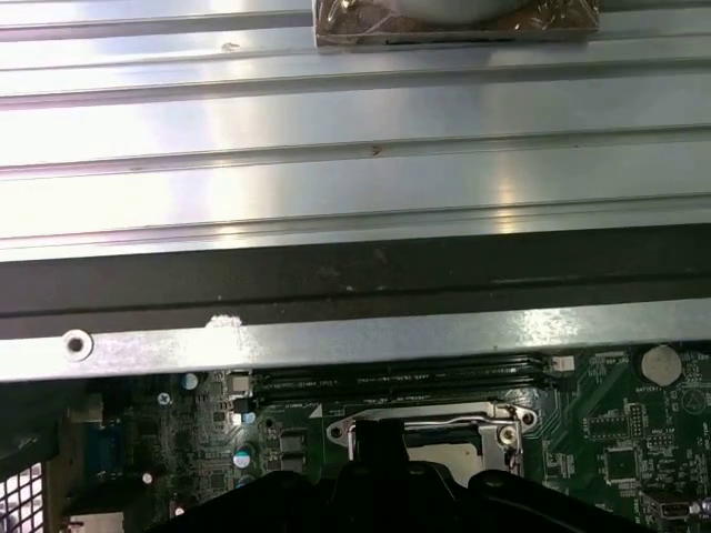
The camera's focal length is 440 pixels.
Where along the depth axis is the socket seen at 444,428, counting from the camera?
approximately 210 mm
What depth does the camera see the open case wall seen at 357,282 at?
approximately 67 mm
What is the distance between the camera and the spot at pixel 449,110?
approximately 252 mm
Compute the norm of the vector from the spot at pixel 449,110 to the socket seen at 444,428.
approximately 173 mm
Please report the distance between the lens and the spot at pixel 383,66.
approximately 250 mm
